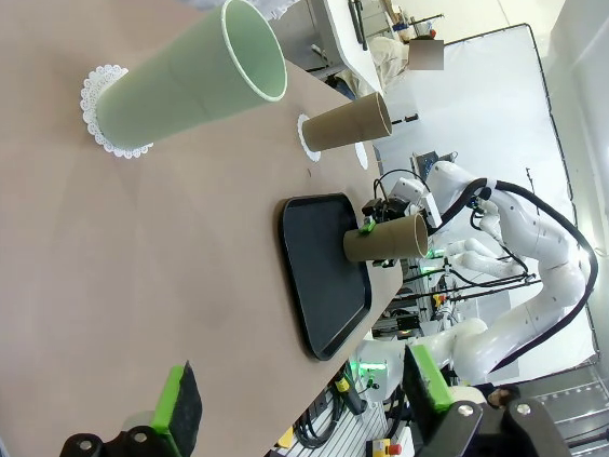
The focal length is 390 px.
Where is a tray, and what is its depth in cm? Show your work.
Location: (330, 286)
Opposite edges: (310, 197), (343, 342)
Apparent size = sqrt((343 - 310)^2 + (342 - 197)^2) = 149 px
Real size: about 26.5 cm
Distance = focal length * real size / apparent size = 390 * 26.5 / 149 = 69.4 cm
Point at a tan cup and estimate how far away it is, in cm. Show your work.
Location: (360, 120)
Opposite edges: (303, 137), (386, 112)
Apparent size = sqrt((386 - 303)^2 + (137 - 112)^2) = 87 px
Real size: about 16.4 cm
Distance = focal length * real size / apparent size = 390 * 16.4 / 87 = 73.5 cm
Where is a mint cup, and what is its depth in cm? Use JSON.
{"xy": [220, 70], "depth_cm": 24.4}
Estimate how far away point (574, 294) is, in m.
0.800
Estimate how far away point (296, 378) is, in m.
0.525
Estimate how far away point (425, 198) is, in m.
0.831
